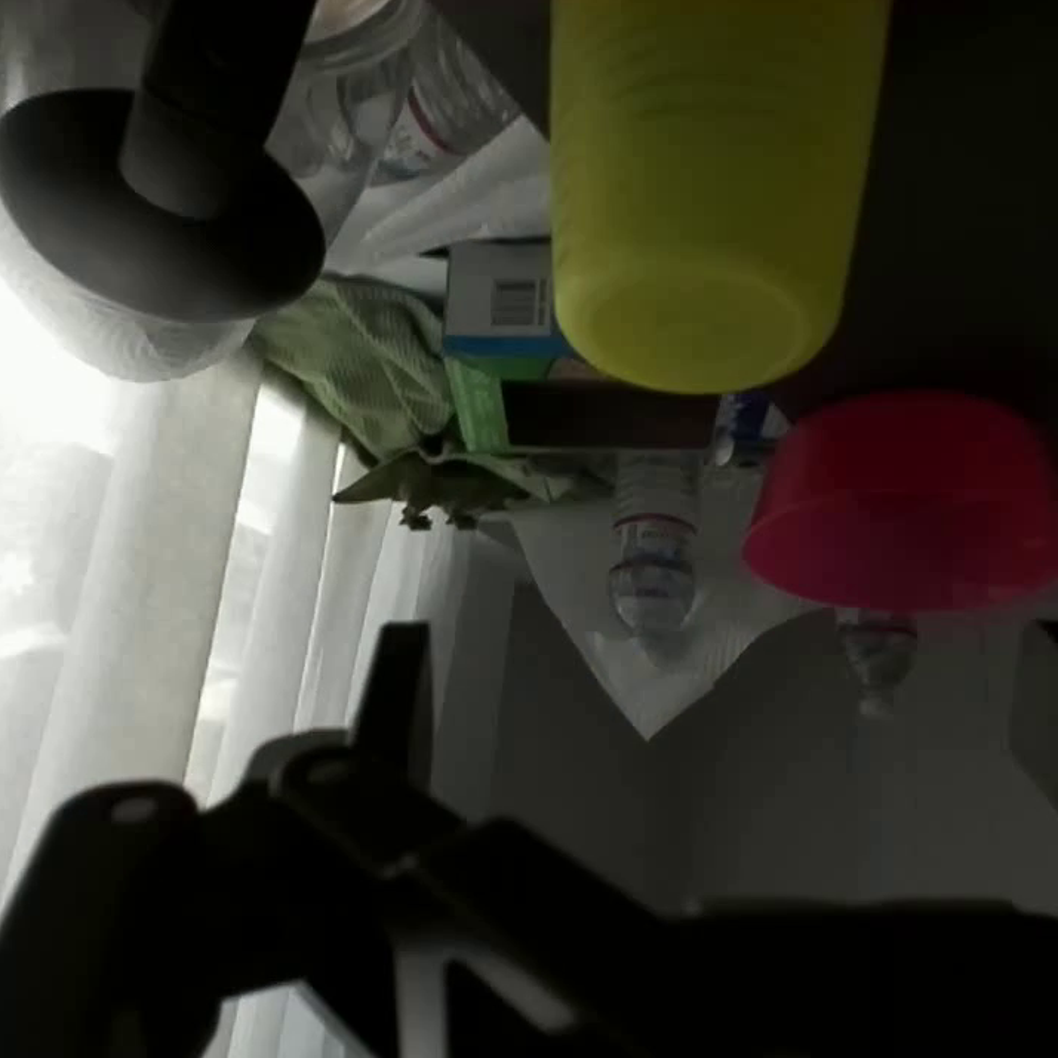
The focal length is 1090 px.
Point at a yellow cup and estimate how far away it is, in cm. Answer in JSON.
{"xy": [713, 200], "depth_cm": 19.5}
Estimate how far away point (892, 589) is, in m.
0.448
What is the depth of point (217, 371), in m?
0.800
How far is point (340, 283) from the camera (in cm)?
70.3
